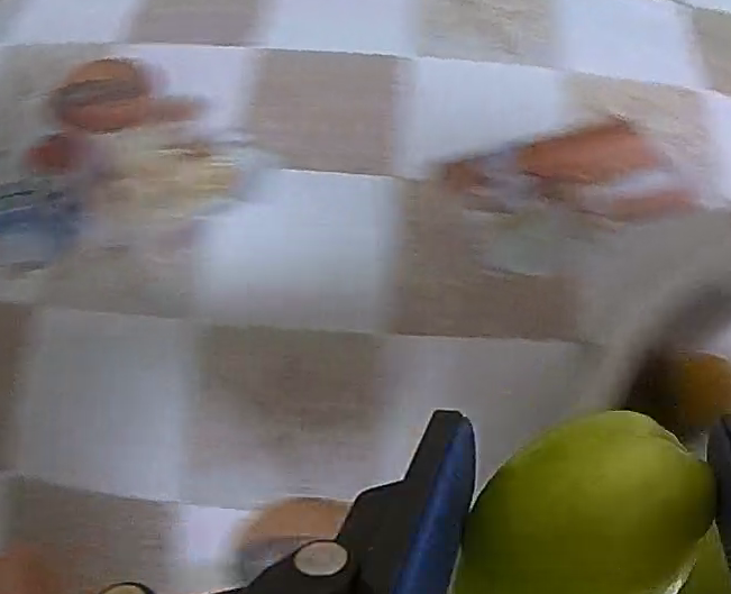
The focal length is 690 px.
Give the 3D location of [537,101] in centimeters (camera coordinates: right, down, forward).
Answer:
(6.9, -8.1, 27.1)

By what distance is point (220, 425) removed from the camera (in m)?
0.223

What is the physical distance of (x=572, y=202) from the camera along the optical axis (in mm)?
252

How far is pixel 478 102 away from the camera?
0.888 ft

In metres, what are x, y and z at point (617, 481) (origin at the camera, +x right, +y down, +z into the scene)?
(0.038, 0.029, 0.099)

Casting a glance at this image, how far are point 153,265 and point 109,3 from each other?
0.145m

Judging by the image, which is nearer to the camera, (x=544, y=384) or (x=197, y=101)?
(x=544, y=384)

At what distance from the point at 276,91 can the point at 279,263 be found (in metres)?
0.077

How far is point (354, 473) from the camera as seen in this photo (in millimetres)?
216

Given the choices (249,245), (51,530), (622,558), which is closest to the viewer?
(622,558)

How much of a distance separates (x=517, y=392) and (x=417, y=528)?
0.140 meters

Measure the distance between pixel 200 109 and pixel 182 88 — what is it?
0.61 inches

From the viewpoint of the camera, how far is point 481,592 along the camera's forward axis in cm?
10.8

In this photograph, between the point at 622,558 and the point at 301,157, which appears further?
the point at 301,157

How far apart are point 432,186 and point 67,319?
0.480 feet

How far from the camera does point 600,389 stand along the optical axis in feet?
0.624

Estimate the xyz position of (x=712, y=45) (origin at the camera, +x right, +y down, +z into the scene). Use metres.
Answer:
(0.163, -0.123, 0.287)

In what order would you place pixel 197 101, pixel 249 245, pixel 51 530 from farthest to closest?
pixel 197 101
pixel 249 245
pixel 51 530

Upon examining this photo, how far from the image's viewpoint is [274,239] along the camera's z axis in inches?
9.79

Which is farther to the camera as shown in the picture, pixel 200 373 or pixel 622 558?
pixel 200 373

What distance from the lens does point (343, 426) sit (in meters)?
0.222

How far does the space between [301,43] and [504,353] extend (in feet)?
0.521

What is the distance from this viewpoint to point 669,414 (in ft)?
0.697
